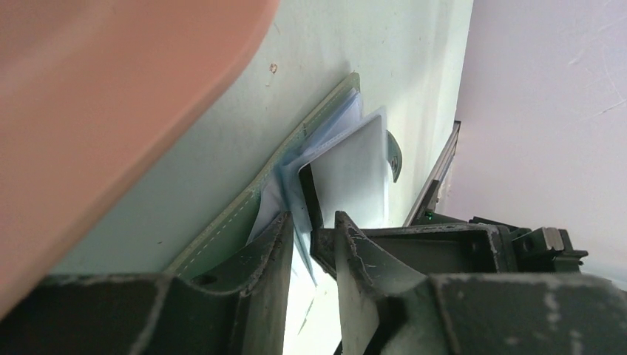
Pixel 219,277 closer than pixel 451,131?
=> Yes.
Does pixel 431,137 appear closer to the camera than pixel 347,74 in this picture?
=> No.
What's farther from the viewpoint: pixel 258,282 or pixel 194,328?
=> Pixel 258,282, it's more distant.
